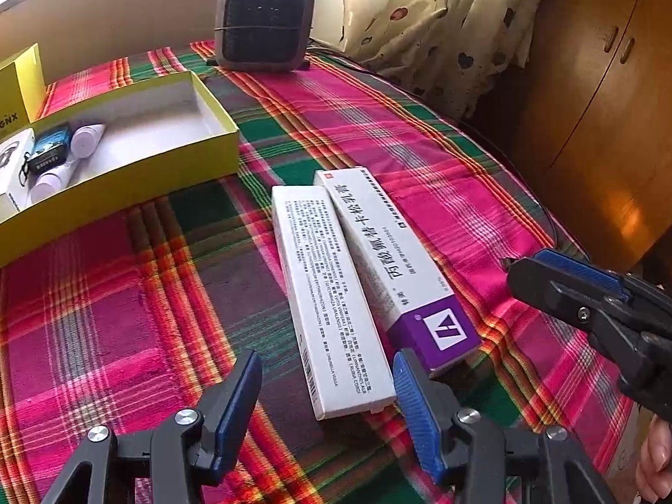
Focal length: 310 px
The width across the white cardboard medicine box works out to 0.034 meters.
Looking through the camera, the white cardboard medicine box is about 0.138 meters away.
